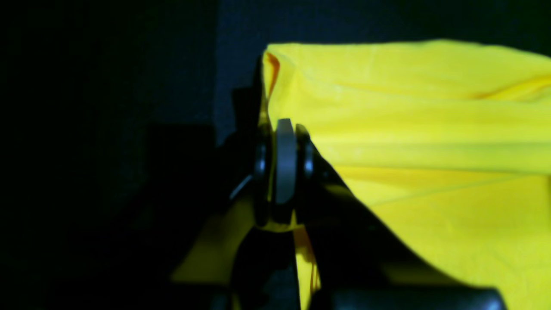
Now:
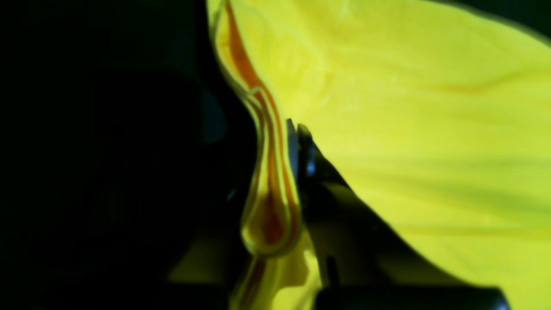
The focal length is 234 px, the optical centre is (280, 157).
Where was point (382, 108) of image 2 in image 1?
[337, 140]
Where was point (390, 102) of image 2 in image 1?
[344, 135]
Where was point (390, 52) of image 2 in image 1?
[337, 97]
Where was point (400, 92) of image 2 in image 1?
[351, 126]
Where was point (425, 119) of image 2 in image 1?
[376, 144]
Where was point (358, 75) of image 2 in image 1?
[314, 118]
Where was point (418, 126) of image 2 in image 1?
[371, 150]
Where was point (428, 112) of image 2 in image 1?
[378, 138]
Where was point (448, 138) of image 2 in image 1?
[399, 157]
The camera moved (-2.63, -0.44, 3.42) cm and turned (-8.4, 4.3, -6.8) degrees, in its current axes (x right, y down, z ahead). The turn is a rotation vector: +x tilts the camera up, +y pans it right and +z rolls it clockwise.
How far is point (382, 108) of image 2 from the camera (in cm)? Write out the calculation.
Same point in image 1: (337, 140)
Lens distortion: small
With the camera's turn undone = (337, 140) rotated by (8.4, -4.3, 6.8) degrees = (323, 111)
Parallax in x = 323 - 382 = -59 px
Pixels from centre = 323 - 280 = 43 px
Depth = (focal length · move right - pixels from centre · move ahead) / parallax = (234 · (-2.63) - 43 · 3.42) / (-59) = (-615.42 - 147.06) / (-59) = -762.48 / (-59) = 12.9 cm
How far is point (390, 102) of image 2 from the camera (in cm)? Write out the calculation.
Same point in image 1: (344, 135)
Lens distortion: small
With the camera's turn undone = (344, 135) rotated by (8.4, -4.3, 6.8) degrees = (331, 107)
Parallax in x = 331 - 390 = -59 px
Pixels from centre = 331 - 280 = 51 px
Depth = (focal length · move right - pixels from centre · move ahead) / parallax = (234 · (-2.63) - 51 · 3.42) / (-59) = (-615.42 - 174.42) / (-59) = -789.84 / (-59) = 13.4 cm
